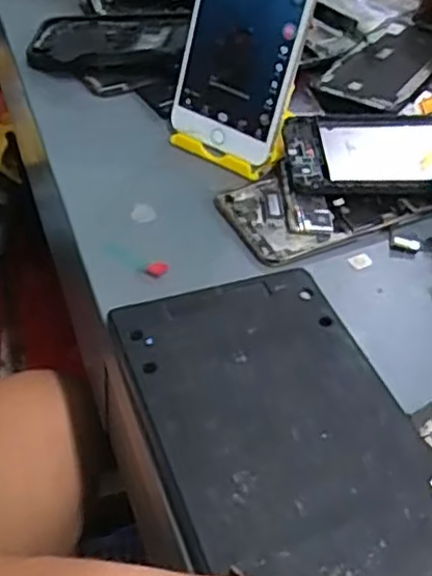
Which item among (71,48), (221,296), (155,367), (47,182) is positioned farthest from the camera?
(47,182)

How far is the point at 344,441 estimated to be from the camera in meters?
0.306

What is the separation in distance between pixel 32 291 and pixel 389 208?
2.202 feet

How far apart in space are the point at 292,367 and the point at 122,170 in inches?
7.40

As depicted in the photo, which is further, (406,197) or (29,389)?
(29,389)

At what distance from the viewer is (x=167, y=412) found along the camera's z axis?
30.9 cm

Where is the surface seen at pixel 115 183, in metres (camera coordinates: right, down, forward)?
(-0.062, -0.065, 0.438)

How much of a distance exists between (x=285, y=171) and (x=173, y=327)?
150 mm

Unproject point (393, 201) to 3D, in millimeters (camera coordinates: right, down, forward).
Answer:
(110, -54, 439)

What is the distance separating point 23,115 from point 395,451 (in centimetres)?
86.5

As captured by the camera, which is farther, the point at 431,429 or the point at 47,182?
the point at 47,182

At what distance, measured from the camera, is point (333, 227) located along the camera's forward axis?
423mm

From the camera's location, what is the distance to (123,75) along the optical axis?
51.6cm

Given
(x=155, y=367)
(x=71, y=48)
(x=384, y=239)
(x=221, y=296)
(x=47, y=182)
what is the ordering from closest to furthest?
(x=155, y=367)
(x=221, y=296)
(x=384, y=239)
(x=71, y=48)
(x=47, y=182)

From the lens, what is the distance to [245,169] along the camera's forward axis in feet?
1.487

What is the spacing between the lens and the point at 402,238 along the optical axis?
42.1 cm

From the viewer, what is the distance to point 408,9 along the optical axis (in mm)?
577

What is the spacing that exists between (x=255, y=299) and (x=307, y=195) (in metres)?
0.102

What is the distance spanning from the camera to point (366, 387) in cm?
32.9

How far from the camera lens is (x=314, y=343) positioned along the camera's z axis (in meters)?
0.344

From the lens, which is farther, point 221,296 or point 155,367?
point 221,296

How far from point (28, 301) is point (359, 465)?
0.787m

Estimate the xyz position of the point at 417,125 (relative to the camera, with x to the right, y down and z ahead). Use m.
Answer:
(0.139, -0.112, 0.481)
